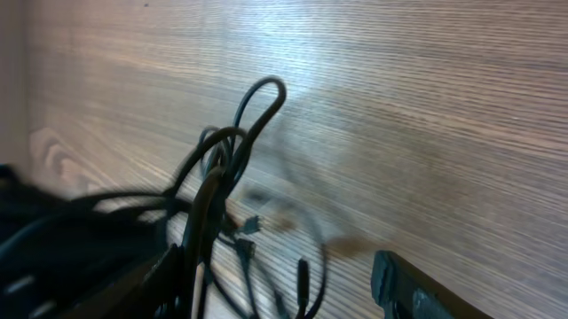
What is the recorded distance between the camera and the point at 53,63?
594 mm

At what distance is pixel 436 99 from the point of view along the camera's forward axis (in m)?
0.210

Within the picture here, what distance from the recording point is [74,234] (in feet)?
0.438

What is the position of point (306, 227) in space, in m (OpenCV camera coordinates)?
(0.025, 0.068, 0.286)

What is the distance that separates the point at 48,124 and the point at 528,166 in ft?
2.738

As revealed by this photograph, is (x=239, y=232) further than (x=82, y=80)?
No

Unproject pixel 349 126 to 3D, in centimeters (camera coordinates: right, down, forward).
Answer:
(5.9, -2.8, 25.0)

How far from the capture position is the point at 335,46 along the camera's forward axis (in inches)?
9.81

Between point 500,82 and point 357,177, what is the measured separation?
0.121 meters

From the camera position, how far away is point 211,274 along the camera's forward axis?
374 mm

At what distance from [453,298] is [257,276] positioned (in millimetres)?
294

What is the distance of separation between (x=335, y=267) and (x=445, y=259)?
9.4 cm

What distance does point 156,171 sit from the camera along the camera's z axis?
0.423m

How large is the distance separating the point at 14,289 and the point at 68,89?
1.869ft

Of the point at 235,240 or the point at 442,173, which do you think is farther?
the point at 235,240

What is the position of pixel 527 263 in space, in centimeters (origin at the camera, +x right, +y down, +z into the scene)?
(16.5, 7.0, 19.0)

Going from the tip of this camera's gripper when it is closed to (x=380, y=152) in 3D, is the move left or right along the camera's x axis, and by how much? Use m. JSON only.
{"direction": "right", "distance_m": 0.082}

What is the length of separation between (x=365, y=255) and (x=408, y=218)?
0.053 metres

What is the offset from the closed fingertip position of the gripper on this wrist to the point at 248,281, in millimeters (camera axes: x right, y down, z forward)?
(-38, 110, 244)

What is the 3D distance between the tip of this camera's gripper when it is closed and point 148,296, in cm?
4.0

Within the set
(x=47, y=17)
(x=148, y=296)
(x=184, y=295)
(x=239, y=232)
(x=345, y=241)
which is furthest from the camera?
(x=47, y=17)

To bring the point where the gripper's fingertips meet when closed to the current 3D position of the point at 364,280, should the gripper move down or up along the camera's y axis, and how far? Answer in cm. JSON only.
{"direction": "down", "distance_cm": 7.4}

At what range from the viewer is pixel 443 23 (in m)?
0.203

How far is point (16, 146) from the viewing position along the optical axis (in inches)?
28.49

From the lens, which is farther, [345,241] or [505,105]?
[345,241]

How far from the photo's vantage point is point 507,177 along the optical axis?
19.2 centimetres

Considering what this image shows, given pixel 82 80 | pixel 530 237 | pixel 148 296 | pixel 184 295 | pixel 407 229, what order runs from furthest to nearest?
pixel 82 80
pixel 407 229
pixel 530 237
pixel 184 295
pixel 148 296
